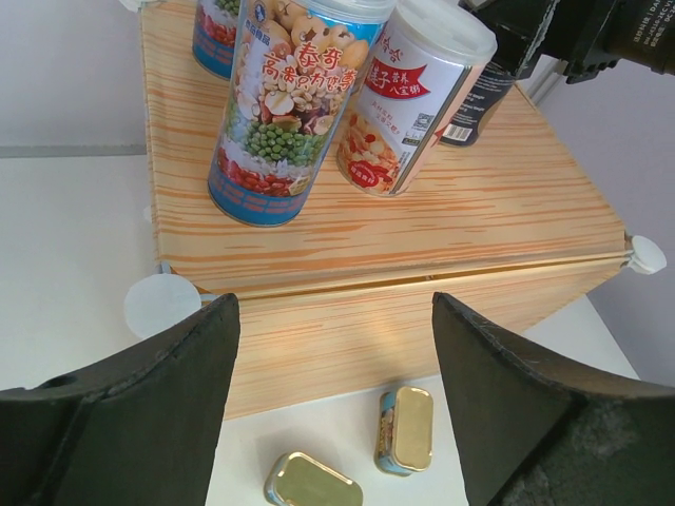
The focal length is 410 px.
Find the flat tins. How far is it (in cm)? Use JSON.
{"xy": [405, 427], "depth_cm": 48.8}
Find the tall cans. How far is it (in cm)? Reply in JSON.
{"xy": [285, 116], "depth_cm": 19.5}
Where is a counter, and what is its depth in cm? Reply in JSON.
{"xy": [506, 201], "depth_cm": 35.5}
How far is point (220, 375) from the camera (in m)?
0.12
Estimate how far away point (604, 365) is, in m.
0.70
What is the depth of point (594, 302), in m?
0.82
